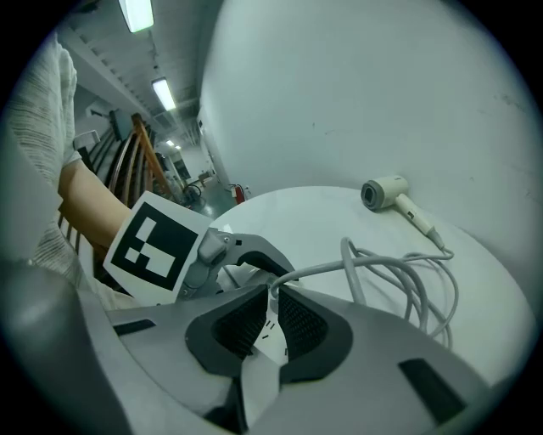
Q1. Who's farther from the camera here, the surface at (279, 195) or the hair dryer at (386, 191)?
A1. the surface at (279, 195)

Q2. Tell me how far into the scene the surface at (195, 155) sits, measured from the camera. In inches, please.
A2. It's about 145.7 inches away.

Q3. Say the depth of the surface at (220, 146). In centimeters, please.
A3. Estimated at 195.3 centimeters.

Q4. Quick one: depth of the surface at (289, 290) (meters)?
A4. Close to 0.089 meters.

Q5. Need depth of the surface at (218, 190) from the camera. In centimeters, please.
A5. That's 354.5 centimeters.

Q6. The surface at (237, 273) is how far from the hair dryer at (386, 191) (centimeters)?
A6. They're about 36.2 centimeters apart.

